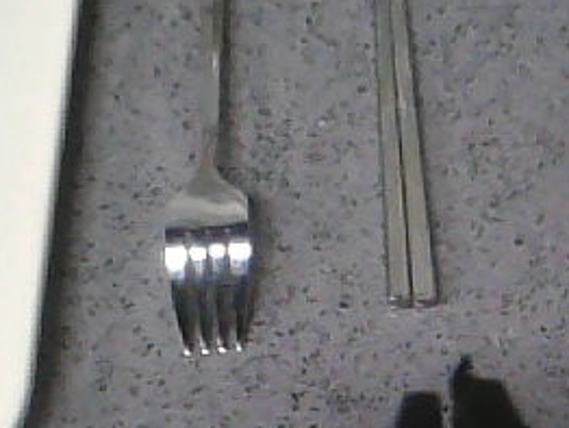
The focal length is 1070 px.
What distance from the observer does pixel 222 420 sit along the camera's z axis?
303 millimetres

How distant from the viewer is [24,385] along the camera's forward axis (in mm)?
297

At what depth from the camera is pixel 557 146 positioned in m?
0.328

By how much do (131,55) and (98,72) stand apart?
0.012 metres

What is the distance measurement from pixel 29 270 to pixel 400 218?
0.346 ft

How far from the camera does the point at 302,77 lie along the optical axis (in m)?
0.347

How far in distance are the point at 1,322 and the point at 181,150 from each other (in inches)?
2.83

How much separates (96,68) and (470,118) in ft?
0.398

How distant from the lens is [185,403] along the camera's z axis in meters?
0.306

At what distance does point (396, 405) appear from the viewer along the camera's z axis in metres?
0.299

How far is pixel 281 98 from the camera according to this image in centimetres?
34.5

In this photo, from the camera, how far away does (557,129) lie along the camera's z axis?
0.330m

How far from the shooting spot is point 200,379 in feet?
1.011

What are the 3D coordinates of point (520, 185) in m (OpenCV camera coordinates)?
(0.072, -0.009, 0.323)

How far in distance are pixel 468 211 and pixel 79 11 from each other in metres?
0.140

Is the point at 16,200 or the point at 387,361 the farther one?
the point at 16,200

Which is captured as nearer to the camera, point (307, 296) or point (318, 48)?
point (307, 296)

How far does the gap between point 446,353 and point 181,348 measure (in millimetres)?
75

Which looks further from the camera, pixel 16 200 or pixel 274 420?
pixel 16 200

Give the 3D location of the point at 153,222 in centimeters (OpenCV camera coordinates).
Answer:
(-3.9, 0.2, 33.1)

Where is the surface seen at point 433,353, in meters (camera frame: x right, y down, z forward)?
(0.042, 0.040, 0.304)
